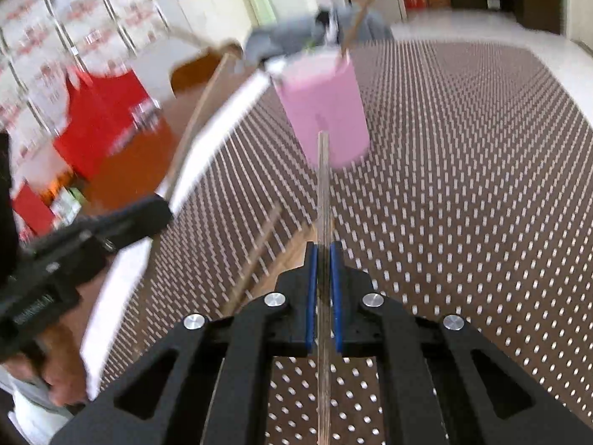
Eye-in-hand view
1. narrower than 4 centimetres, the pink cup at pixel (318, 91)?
No
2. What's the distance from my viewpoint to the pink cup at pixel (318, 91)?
It's 23.2 centimetres away.
